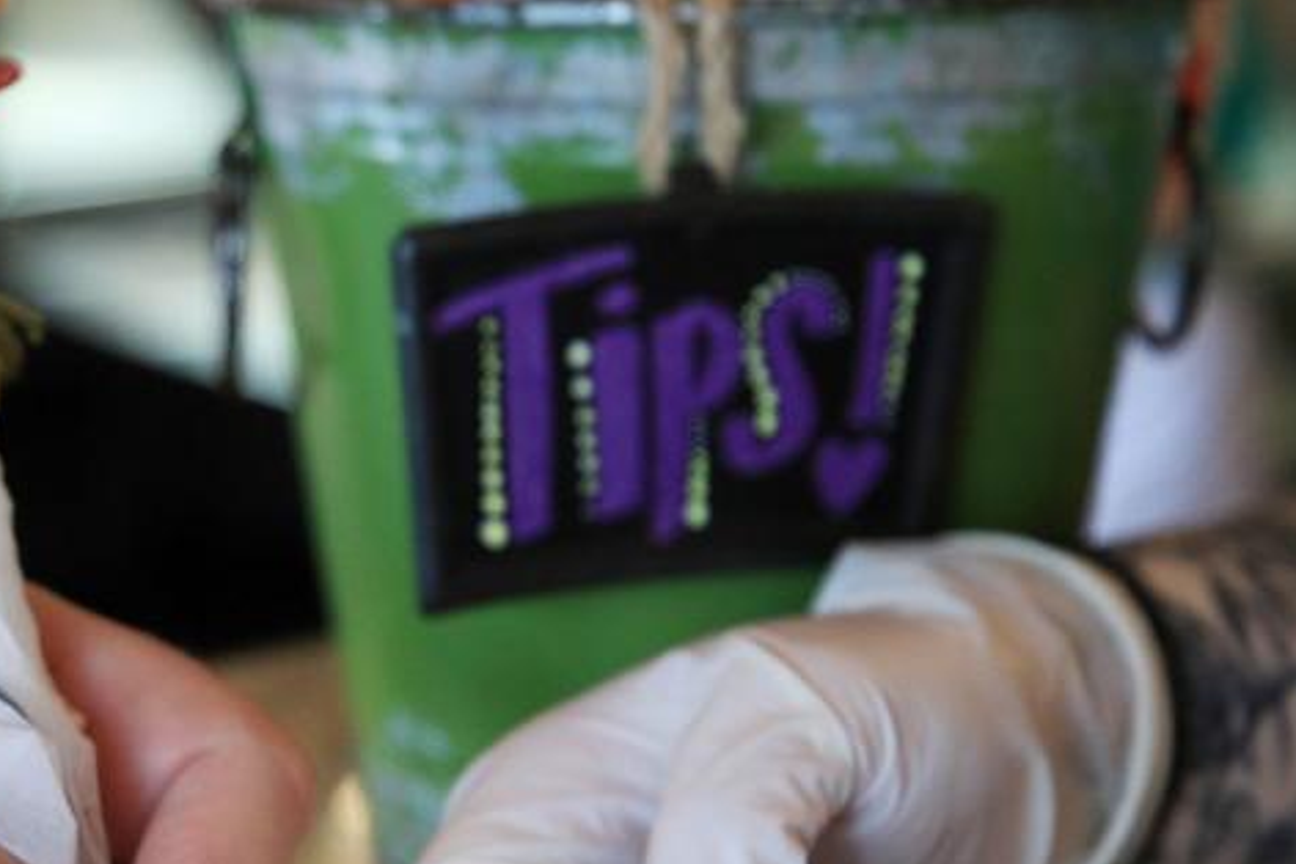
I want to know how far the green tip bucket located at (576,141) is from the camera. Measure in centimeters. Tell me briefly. The range from the camera to the green tip bucket located at (576,141) is 67.3 cm.
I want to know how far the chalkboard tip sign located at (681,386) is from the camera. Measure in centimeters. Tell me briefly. The range from the camera to the chalkboard tip sign located at (681,386) is 68.7 cm.
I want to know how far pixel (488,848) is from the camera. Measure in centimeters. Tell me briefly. The range from the camera to pixel (488,848) is 62.5 cm.
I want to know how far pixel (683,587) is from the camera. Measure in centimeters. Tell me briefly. The range from the camera to pixel (683,587) is 70.1 cm.
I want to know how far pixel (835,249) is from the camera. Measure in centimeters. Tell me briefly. The range from the camera to pixel (835,249) is 68.2 cm.
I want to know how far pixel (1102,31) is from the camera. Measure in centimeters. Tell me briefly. The range from the camera to pixel (1102,31) is 68.0 cm.
